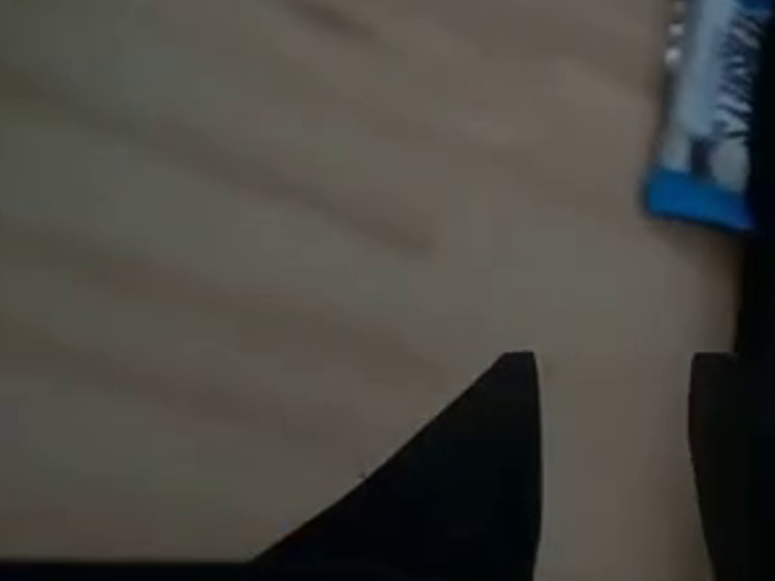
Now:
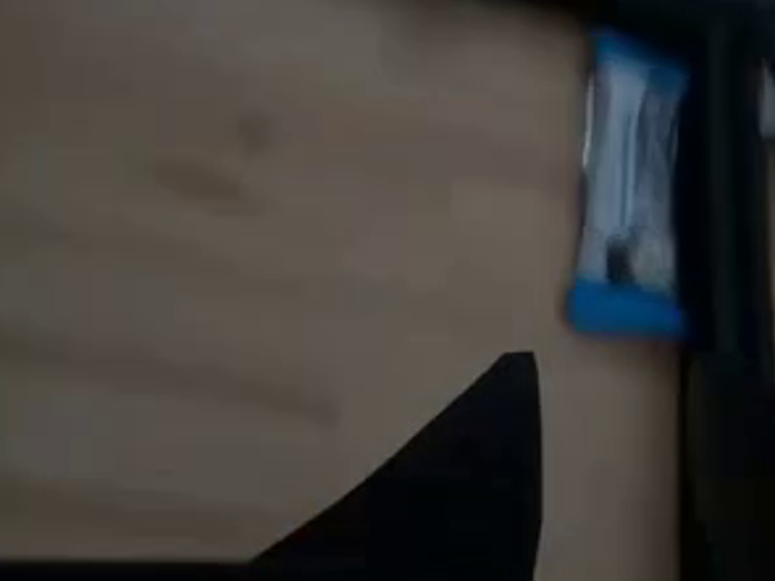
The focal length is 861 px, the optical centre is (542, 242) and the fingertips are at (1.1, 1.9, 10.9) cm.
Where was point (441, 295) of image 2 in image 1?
[530, 160]
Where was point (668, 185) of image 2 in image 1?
[748, 103]
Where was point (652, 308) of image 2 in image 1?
[726, 205]
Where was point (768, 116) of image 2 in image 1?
out of view
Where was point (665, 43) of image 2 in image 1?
out of view
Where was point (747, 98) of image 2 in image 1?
out of view
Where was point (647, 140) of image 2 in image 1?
[732, 59]
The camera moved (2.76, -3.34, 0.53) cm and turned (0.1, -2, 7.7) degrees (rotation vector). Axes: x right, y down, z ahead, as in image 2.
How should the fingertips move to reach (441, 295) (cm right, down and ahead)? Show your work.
Same point in image 1: (530, 160)
Lens distortion: small
Without the rotation = (530, 160) rotated by (-0.1, 2, -7.7) degrees = (549, 162)
Shift in y = 162 − 295 = -133 px
Pixels from centre = 162 − 242 = -80 px
Depth = (focal length × move down − pixels from centre × move ahead) ÷ shift = (861 × (-3.34) − (-80) × 0.53) ÷ (-133) = (-2875.74 − (-42.4)) ÷ (-133) = -2833.34 ÷ (-133) = 21.3 cm
Right of the camera = (x − centre x) × depth ÷ focal length = (441 − 542) × 21.3 ÷ 861 = -2.5 cm
Down from the camera = (y − centre y) × depth ÷ focal length = (295 − 242) × 21.3 ÷ 861 = 1.3 cm
From the fingertips = (right, down, depth) − fingertips = (-2.5, 1.3, 21.3) − (1.1, 1.9, 10.9) = (-3.6, -0.6, 10.4) cm
If I closed now, would that point be between the fingertips? no
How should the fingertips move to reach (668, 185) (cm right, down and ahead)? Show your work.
Same point in image 1: (748, 103)
Lens distortion: small
Without the rotation = (748, 103) rotated by (-0.1, 2, -7.7) degrees = (759, 75)
Shift in y = 75 − 185 = -110 px
Pixels from centre = 75 − 242 = -167 px
Depth = (focal length × move down − pixels from centre × move ahead) ÷ shift = (861 × (-3.34) − (-167) × 0.53) ÷ (-110) = (-2875.74 − (-88.51)) ÷ (-110) = -2787.23 ÷ (-110) = 25.3 cm
Right of the camera = (x − centre x) × depth ÷ focal length = (668 − 542) × 25.3 ÷ 861 = 3.7 cm
Down from the camera = (y − centre y) × depth ÷ focal length = (185 − 242) × 25.3 ÷ 861 = -1.7 cm
From the fingertips = (right, down, depth) − fingertips = (3.7, -1.7, 25.3) − (1.1, 1.9, 10.9) = (2.6, -3.6, 14.4) cm
If I closed now, would that point be between the fingertips? no
